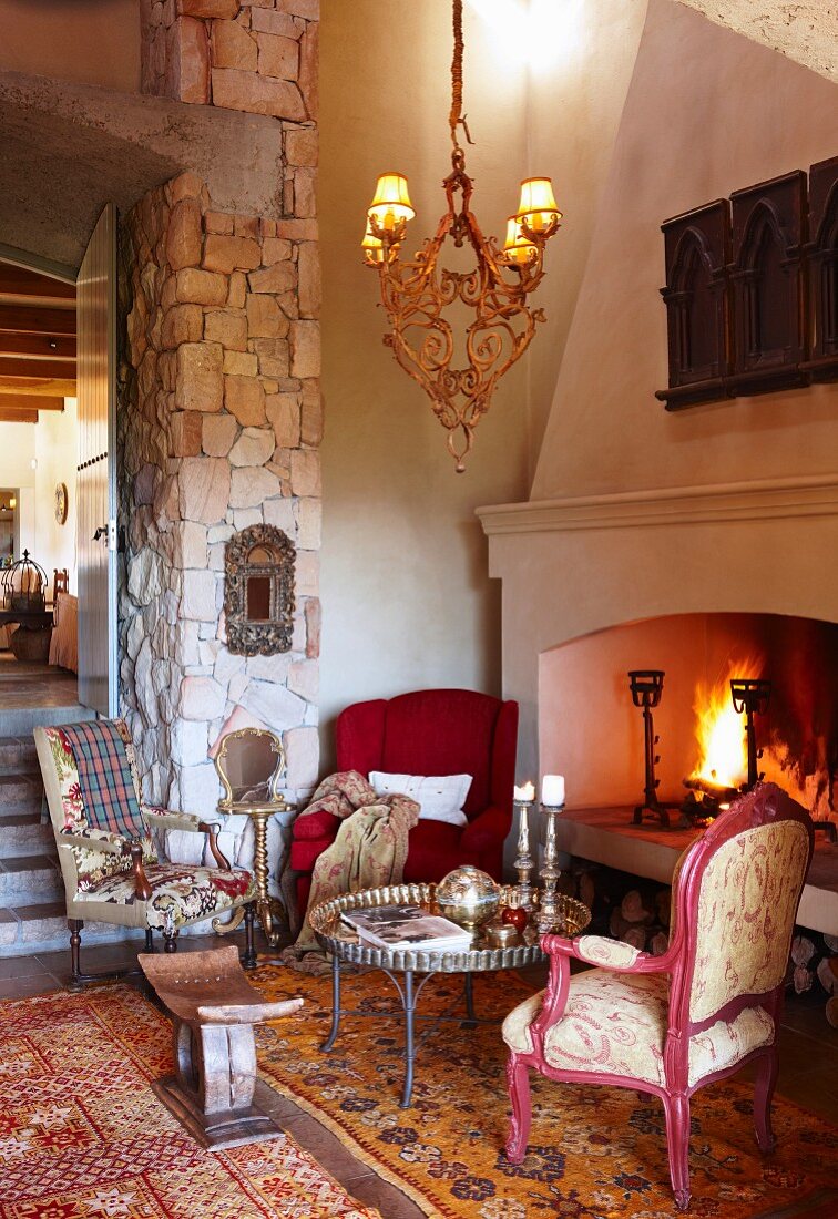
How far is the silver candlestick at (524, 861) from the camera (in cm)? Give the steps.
Opposite edges: (525, 802), (522, 907)
Real span ≈ 35.5 cm
Apparent span = √((525 - 522)² + (907 - 802)²) = 105 px
Focal length ≈ 1200 px
Distance from the camera = focal length × real span / apparent span = 1200 × 35.5 / 105 = 405.7 cm
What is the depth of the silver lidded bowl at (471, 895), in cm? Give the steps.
Opposite edges: (435, 899), (500, 899)
Real span ≈ 21.1 cm
Apparent span = 500 - 435 = 65 px
Distance from the camera = focal length × real span / apparent span = 1200 × 21.1 / 65 = 389.5 cm
